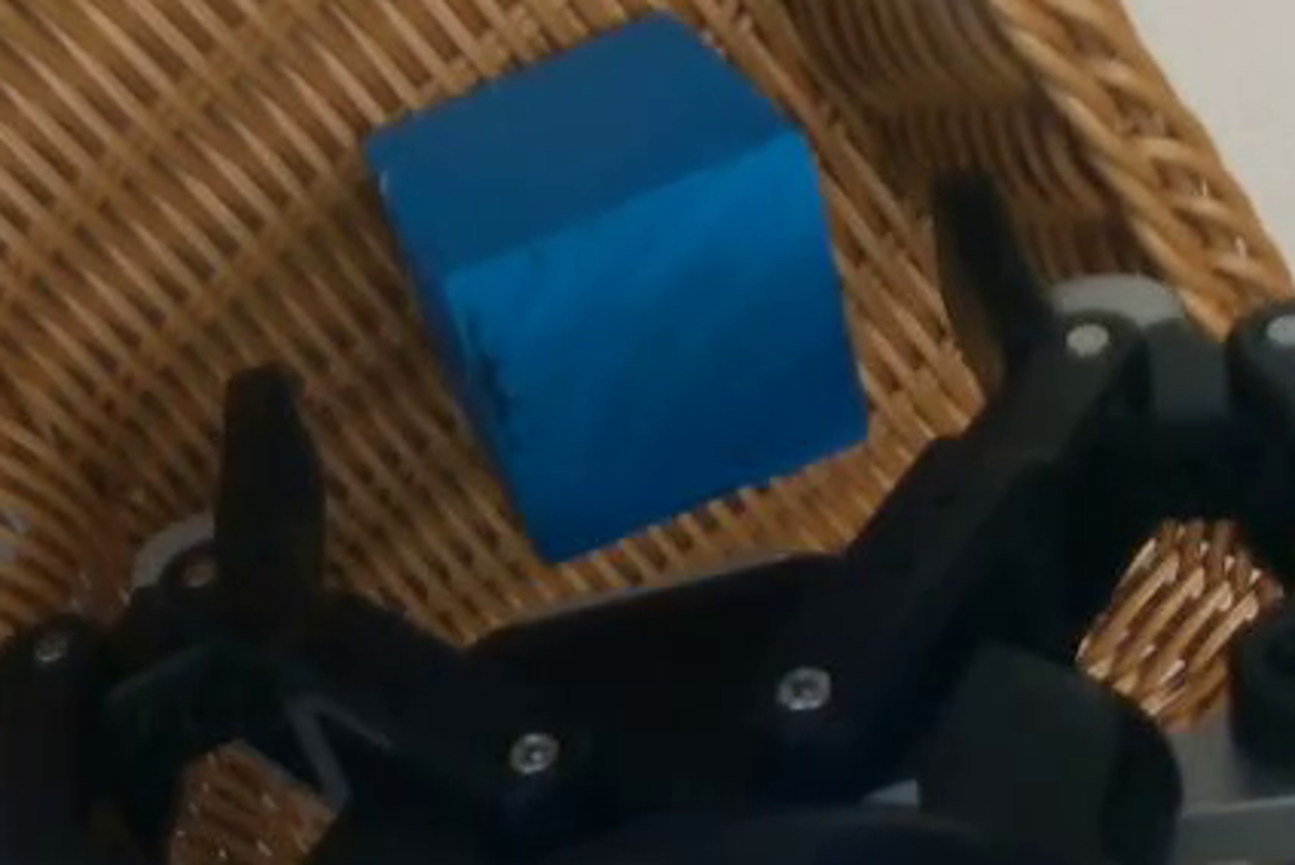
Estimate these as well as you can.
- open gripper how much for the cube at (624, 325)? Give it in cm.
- Roughly 5.1 cm.
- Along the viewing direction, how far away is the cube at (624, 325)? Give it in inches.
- Roughly 9.4 in.
